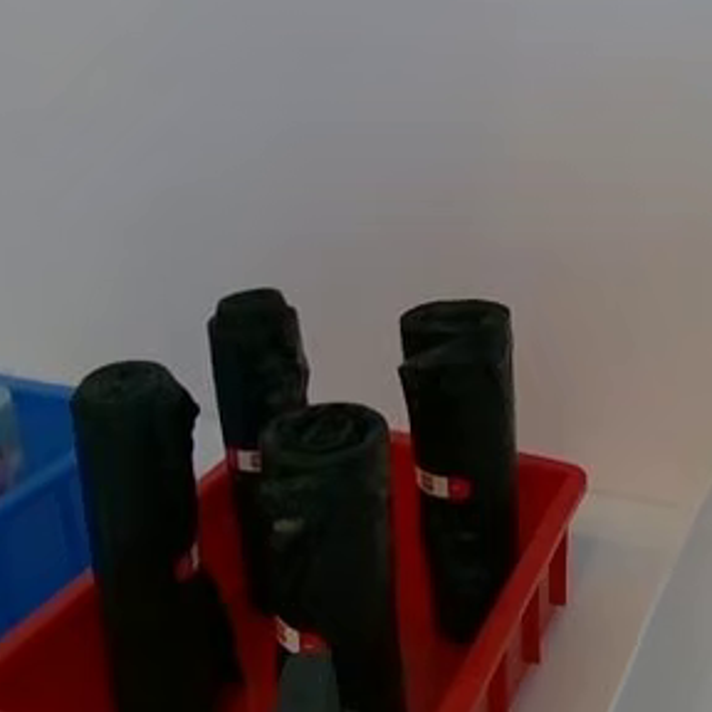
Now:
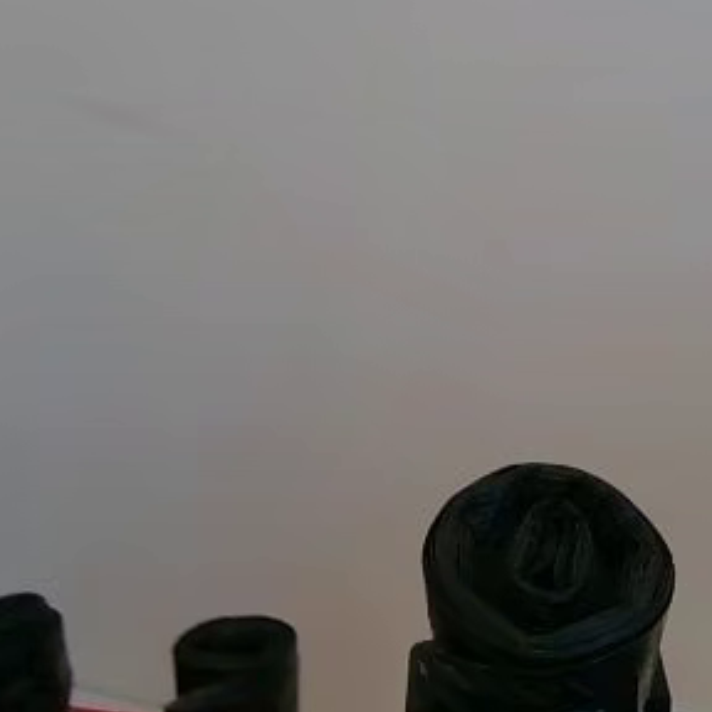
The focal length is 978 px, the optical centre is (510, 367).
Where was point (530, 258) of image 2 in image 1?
out of view
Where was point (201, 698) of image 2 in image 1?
[429, 358]
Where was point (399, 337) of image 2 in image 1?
[583, 64]
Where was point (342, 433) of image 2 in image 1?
[529, 168]
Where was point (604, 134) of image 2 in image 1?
out of view
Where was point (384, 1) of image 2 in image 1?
out of view
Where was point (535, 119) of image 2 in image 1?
out of view
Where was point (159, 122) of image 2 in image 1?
out of view
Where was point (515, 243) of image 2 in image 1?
out of view
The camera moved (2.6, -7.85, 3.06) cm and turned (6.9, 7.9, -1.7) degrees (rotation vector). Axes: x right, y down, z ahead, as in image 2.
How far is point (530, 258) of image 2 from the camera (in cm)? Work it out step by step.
Match in image 1: out of view, so can't triangulate
Depth by eye ~ 45.6 cm
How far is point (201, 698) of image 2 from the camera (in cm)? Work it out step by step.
Match in image 1: (429, 358)
Lens distortion: small
Corrected for the turn = (429, 358) rotated by (-6.9, -7.9, 1.7) degrees = (288, 473)
Shift in y = 473 - 698 = -225 px
Pixels from centre = 473 - 367 = 106 px
Depth = (focal length * move down - pixels from centre * move ahead) / shift = (978 * (-7.85) - 106 * 3.06) / (-225) = (-7677.3 - 324.36) / (-225) = -8001.66 / (-225) = 35.6 cm
